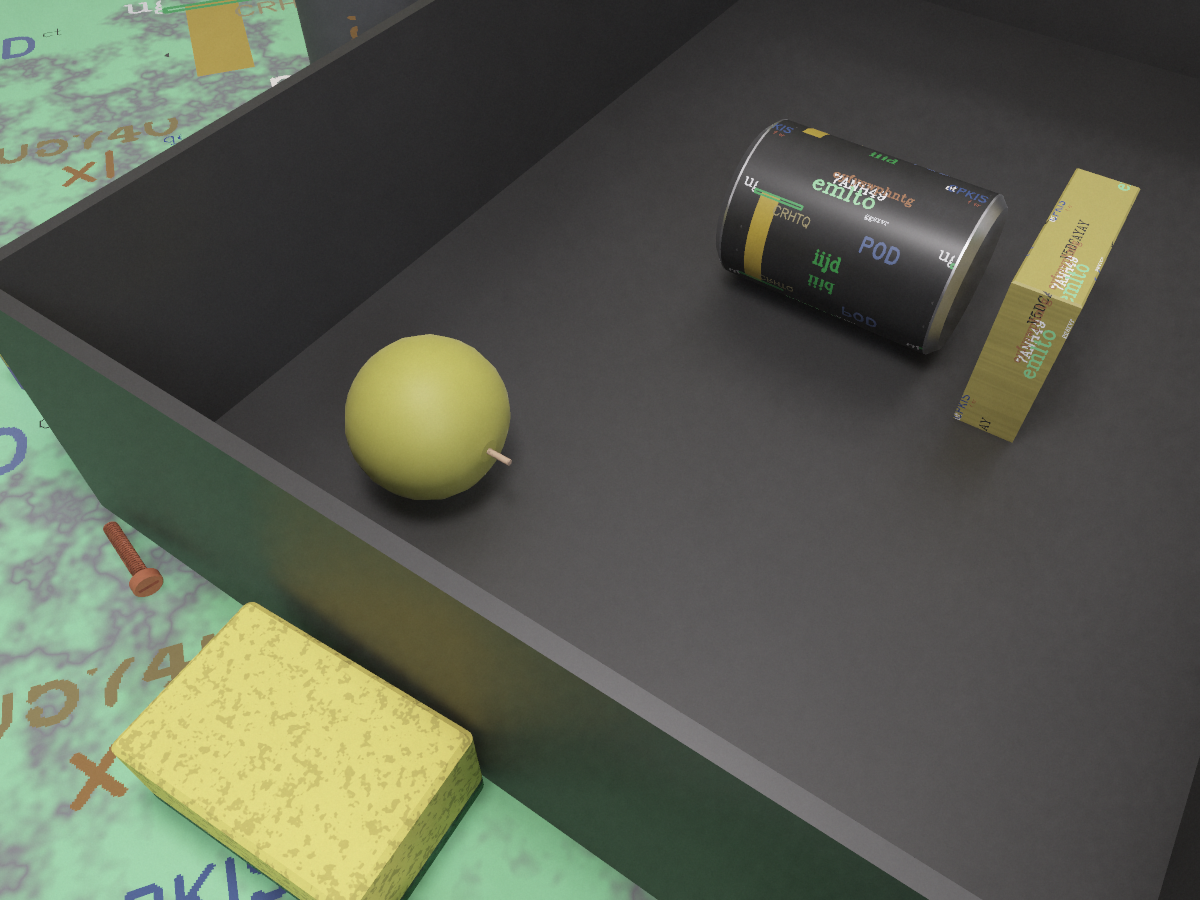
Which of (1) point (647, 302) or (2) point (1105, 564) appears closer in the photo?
(2) point (1105, 564)

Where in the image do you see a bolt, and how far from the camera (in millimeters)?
(133, 562), 366 millimeters

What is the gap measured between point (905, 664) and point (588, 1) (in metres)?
0.38

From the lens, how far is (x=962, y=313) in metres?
0.45

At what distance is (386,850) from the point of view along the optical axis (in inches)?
10.54

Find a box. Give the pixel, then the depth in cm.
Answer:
(1044, 302), 35.8 cm

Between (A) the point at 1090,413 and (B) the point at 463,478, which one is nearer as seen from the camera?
(B) the point at 463,478

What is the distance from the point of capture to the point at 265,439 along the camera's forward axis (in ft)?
1.35

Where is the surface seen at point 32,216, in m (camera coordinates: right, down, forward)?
(-0.302, -0.124, 0.513)

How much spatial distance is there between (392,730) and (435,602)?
0.07m

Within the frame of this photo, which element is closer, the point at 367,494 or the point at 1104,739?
the point at 1104,739

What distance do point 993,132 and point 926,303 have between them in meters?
0.23

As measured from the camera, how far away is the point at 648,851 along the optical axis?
270mm

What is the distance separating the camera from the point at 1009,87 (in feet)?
1.95

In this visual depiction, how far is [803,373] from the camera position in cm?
43.7

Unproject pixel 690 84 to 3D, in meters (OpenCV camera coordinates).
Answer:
(0.056, -0.225, 0.594)

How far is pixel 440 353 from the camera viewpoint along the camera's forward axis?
0.35 meters

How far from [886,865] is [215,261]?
321 millimetres

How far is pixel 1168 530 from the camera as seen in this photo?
38.3cm
